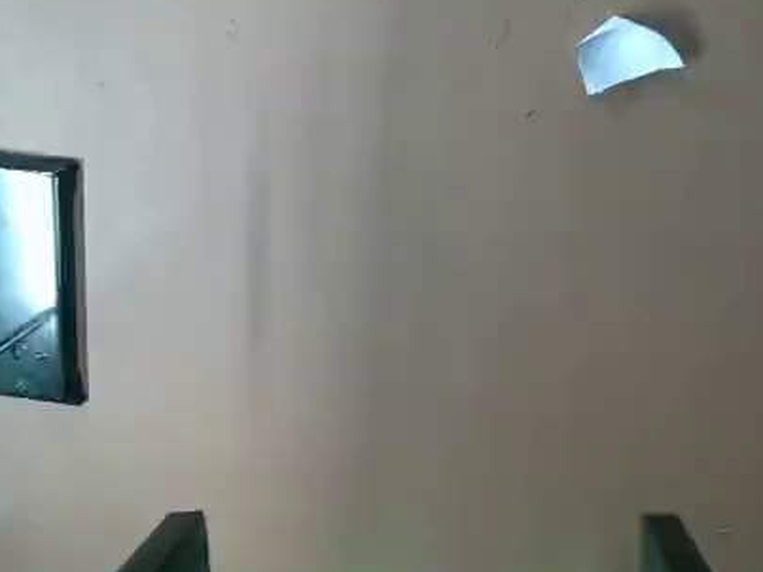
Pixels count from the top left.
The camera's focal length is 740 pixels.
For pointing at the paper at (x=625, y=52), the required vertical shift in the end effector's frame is up.
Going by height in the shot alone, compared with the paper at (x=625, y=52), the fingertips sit lower.
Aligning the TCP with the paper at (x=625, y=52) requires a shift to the right.
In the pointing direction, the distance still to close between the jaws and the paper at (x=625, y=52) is 38 centimeters.
